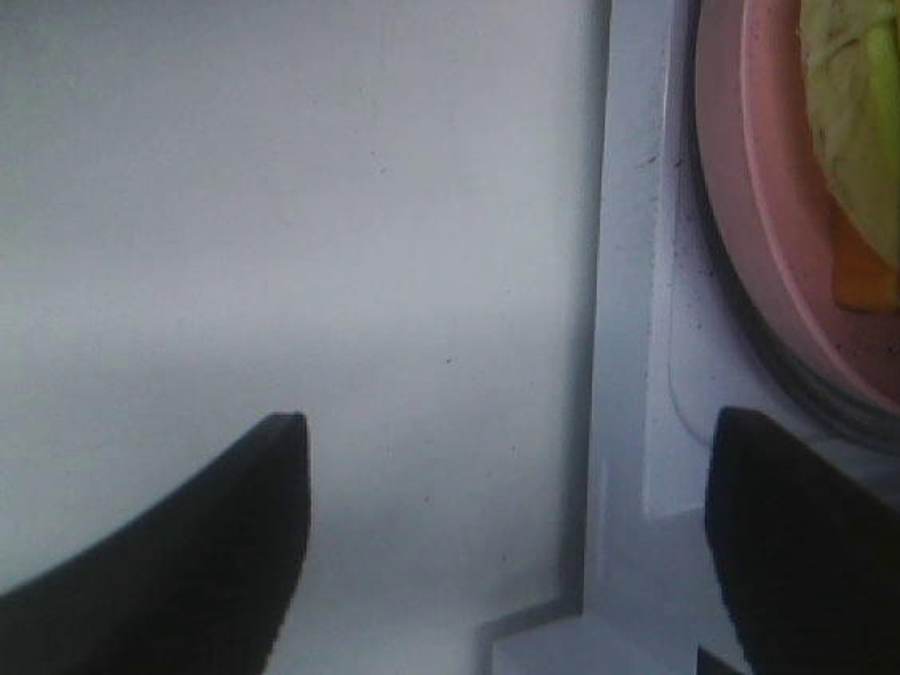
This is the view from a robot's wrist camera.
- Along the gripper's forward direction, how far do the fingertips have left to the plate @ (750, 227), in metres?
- Approx. 0.101 m
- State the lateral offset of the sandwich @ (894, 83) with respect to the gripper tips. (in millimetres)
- Right by 121 mm
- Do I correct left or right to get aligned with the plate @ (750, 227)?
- Right
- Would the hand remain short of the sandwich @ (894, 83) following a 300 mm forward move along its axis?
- Nope
